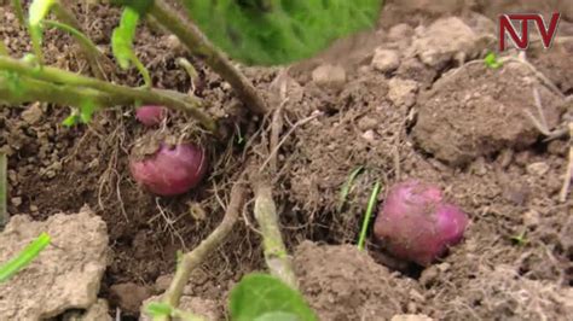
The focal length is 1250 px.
Tip to tip, the green sprout located at (127, 44) measures about 0.050 metres.
Judging from the image, the blade of grass located at (368, 216) is about 0.050 metres long.
To fit around the root located at (272, 234), the fingers should spread 0.012 metres.
Width-wise, the pink-skinned potato located at (418, 222) comes in at 0.055 metres.
The camera's distance to the blade of grass located at (368, 216) comes out to 0.900 metres.
